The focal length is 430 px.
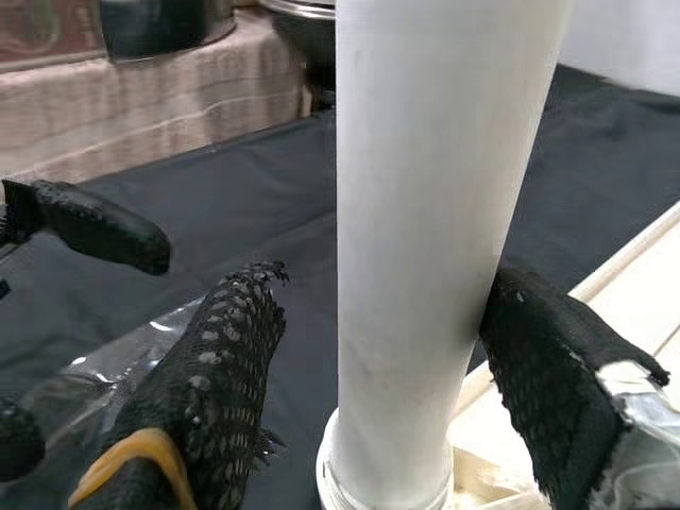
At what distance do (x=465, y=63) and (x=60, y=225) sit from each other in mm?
186

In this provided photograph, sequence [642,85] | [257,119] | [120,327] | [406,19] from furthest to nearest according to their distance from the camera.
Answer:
[257,119] > [642,85] > [120,327] > [406,19]

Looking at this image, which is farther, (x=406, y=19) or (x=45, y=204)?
(x=45, y=204)

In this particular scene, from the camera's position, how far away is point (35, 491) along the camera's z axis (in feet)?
0.620

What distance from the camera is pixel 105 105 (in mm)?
698

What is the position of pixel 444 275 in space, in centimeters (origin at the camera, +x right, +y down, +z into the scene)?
(1.9, 0.5, 7.8)

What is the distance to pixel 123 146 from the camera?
2.446 ft

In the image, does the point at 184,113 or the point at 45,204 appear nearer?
the point at 45,204

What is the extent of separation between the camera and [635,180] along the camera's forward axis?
42.7 centimetres

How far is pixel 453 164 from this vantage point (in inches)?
2.63

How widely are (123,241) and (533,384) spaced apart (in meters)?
0.167

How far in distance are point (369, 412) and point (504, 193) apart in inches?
2.52

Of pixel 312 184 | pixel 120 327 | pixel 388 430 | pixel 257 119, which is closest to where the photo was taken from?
pixel 388 430

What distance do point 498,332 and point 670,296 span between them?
0.890ft

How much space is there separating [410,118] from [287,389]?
198 millimetres

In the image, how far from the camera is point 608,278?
299 millimetres

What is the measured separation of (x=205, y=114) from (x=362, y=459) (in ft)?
2.588

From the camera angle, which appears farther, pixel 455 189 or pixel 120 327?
pixel 120 327

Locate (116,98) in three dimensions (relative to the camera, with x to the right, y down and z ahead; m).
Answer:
(-0.364, -0.244, 0.701)

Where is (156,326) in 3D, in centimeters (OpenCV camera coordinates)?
(-11.1, 4.8, 26.0)

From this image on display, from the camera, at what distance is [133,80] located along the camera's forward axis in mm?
701

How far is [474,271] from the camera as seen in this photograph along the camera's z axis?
0.261 ft

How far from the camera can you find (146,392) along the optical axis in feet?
0.200
